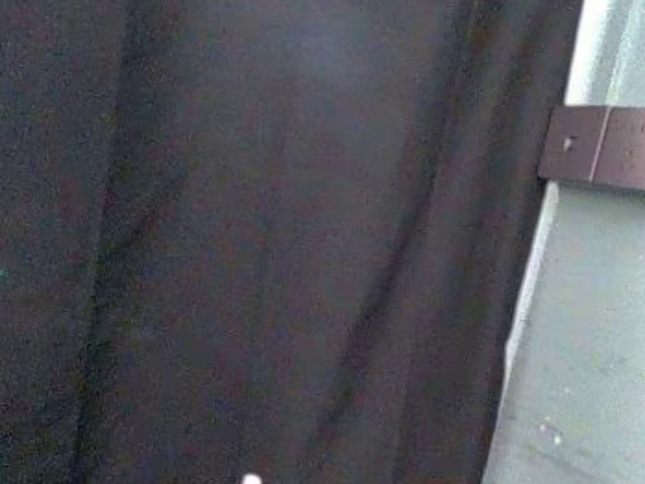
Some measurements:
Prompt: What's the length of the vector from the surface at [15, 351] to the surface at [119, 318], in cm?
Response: 11 cm

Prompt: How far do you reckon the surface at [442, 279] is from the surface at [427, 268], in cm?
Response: 2 cm

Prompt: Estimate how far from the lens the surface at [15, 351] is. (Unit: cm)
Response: 77 cm

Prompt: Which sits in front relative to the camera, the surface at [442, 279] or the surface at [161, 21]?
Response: The surface at [161, 21]

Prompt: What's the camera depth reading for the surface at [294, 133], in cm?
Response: 82 cm

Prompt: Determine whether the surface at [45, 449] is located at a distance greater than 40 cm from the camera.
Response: Yes

